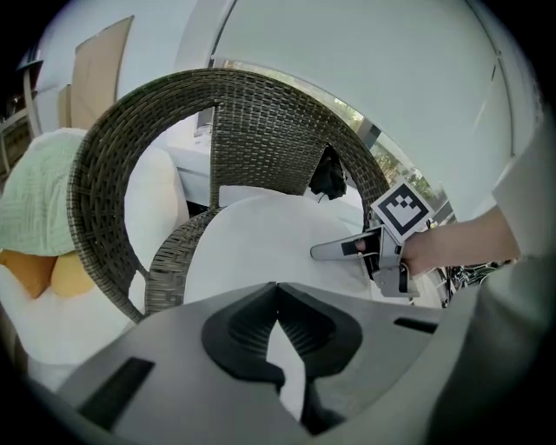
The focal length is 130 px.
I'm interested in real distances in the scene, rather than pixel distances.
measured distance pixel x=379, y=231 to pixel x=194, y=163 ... 64.2 cm.
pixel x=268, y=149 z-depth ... 28.7 cm.
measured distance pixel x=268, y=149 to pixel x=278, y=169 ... 5.8 cm.
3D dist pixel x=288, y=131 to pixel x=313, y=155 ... 8.6 cm.
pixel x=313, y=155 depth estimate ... 31.4 cm.
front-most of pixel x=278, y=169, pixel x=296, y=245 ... Pixel x=296, y=245.
